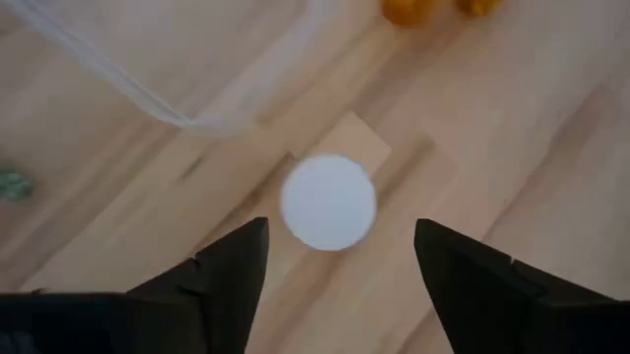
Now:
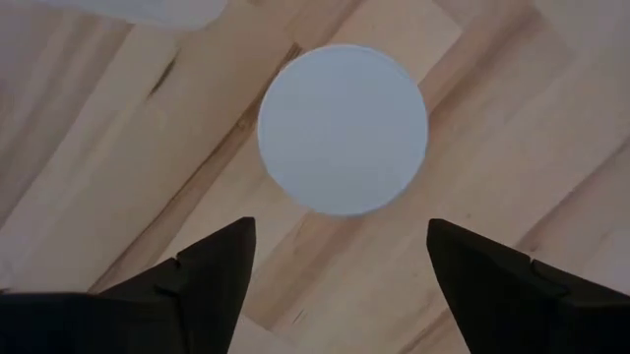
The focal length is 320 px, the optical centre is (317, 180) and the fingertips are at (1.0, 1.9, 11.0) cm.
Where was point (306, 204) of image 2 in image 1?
[308, 242]
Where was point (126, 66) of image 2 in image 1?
[168, 158]
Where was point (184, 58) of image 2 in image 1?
[210, 156]
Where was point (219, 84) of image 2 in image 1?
[233, 172]
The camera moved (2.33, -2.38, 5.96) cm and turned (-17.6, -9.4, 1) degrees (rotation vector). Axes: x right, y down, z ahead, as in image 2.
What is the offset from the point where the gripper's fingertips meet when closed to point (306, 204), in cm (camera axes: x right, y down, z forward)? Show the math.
Match in image 1: (308, 242)
Lens distortion: small
Corrected for the turn = (308, 242) rotated by (17.6, 9.4, -1) degrees = (361, 142)
Disparity in y = 142 - 204 = -62 px
Pixels from centre = 142 - 180 = -38 px
Depth = (focal length * move down - pixels from centre * move ahead) / disparity = (320 * (-2.38) - (-38) * 5.96) / (-62) = (-761.6 - (-226.48)) / (-62) = -535.12 / (-62) = 8.6 cm
Right of the camera = (x - centre x) * depth / focal length = (306 - 317) * 8.6 / 320 = -0.3 cm
Down from the camera = (y - centre y) * depth / focal length = (204 - 180) * 8.6 / 320 = 0.6 cm
Offset = (right, down, depth) - fingertips = (-0.3, 0.6, 8.6) - (1.0, 1.9, 11.0) = (-1.3, -1.3, -2.4) cm
Between the fingers? no
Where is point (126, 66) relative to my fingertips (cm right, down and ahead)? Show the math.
Match in image 1: (168, 158)
Lens distortion: small
Corrected for the turn = (168, 158) rotated by (17.6, 9.4, -1) degrees = (219, 61)
Disparity in x = 219 - 126 = 93 px
Pixels from centre = 219 - 317 = -98 px
Depth = (focal length * move right - pixels from centre * move ahead) / disparity = (320 * 2.33 - (-98) * 5.96) / 93 = (745.6 - (-584.08)) / 93 = 1329.68 / 93 = 14.3 cm
Right of the camera = (x - centre x) * depth / focal length = (126 - 317) * 14.3 / 320 = -8.5 cm
Down from the camera = (y - centre y) * depth / focal length = (66 - 180) * 14.3 / 320 = -5.1 cm
Offset = (right, down, depth) - fingertips = (-8.5, -5.1, 14.3) - (1.0, 1.9, 11.0) = (-9.5, -7.0, 3.3) cm
Between the fingers? no
